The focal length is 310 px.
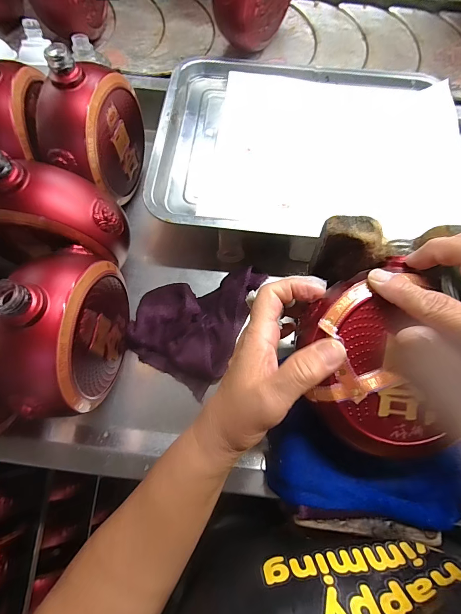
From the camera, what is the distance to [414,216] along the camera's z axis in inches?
16.68

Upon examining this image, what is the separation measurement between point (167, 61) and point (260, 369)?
0.48 metres

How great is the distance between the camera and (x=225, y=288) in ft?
1.14

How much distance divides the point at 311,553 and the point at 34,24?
2.006 ft

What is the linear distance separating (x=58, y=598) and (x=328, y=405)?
237mm

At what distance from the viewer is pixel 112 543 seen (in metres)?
0.22

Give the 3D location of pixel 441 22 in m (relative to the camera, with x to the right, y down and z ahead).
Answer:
(0.324, -0.438, 0.478)

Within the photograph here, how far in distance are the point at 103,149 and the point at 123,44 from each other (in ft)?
0.92

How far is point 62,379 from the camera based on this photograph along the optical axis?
0.723 ft

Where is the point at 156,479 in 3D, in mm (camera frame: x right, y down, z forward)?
(-53, 125, 224)

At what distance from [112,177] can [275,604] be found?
15.40 inches

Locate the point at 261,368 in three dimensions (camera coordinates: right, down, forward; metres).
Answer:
(0.021, 0.042, 0.209)

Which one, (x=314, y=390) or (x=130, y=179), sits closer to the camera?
(x=314, y=390)

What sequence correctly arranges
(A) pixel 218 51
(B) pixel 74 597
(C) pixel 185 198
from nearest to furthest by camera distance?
1. (B) pixel 74 597
2. (C) pixel 185 198
3. (A) pixel 218 51

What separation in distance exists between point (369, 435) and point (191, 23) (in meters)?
0.61

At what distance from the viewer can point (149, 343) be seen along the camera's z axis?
1.087 feet

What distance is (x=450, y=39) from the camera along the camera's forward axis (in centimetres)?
46.9

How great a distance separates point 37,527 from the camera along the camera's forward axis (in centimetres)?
48.9

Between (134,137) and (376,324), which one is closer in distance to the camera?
(376,324)

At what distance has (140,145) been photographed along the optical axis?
0.39 meters

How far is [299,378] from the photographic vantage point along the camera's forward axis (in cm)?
18.8

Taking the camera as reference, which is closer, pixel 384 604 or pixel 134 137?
pixel 384 604

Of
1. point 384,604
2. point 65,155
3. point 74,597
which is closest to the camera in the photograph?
point 384,604
